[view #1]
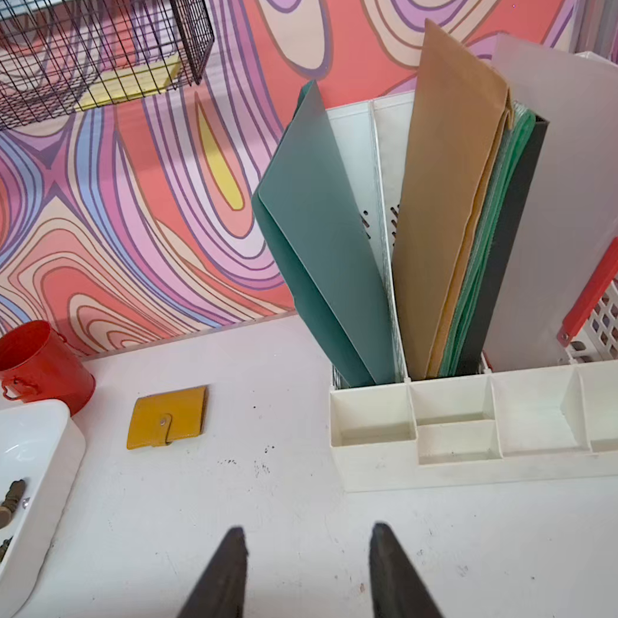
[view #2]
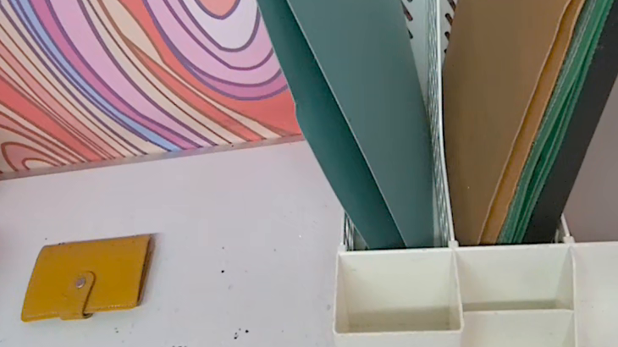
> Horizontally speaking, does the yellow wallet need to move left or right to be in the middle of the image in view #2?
Right
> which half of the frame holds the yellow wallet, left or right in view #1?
Left
